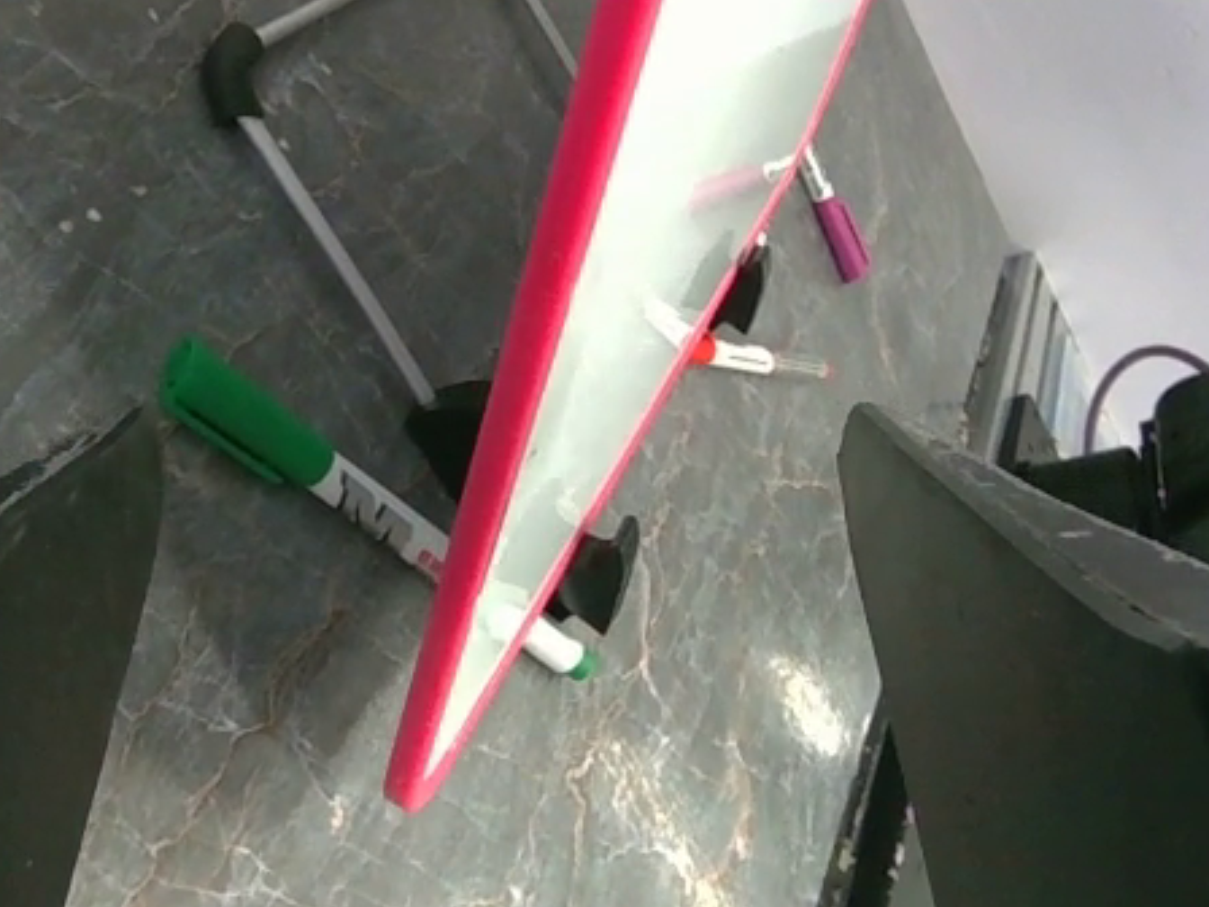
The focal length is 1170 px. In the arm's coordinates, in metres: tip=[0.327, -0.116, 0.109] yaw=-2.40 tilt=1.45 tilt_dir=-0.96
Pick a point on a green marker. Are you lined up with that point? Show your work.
Green marker: pixel (260, 425)
Spot straight below the gripper: (492, 436)
Error right in the picture: about 0.028 m (measured parallel to the ground, though from here the point appears left of the landing spot)
Error up in the picture: about 0.038 m
Picture right, in the arm's axes = (cos(yaw), sin(yaw)) = (cos(-2.40), sin(-2.40)) = (-0.737, -0.675)
Picture up, in the arm's axes = (-sin(yaw), cos(yaw)) = (0.675, -0.737)
Move = error right * picture right + error up * picture up = 0.028 * (-0.737, -0.675) + 0.038 * (0.675, -0.737) = (0.005, -0.047) m
Goal = tip + move = (0.327, -0.116) + (0.005, -0.047) = (0.332, -0.163) m
Length of the move = sqrt(0.005^2 + (-0.047)^2) = 0.047 m
Lined up (within 0.02 m)? 0.047 >= 0.02, so no
